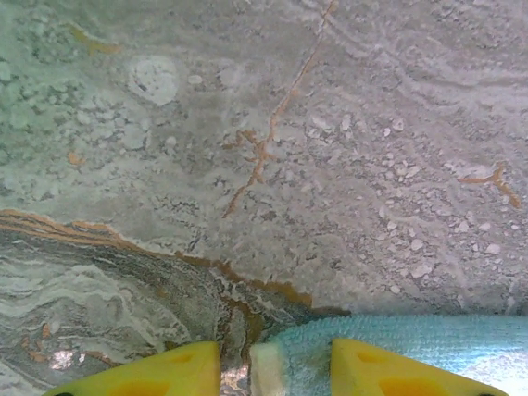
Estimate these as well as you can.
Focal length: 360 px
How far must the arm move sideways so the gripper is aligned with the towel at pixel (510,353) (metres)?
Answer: 0.066 right
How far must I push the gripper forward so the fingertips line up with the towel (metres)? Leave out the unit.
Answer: 0.007
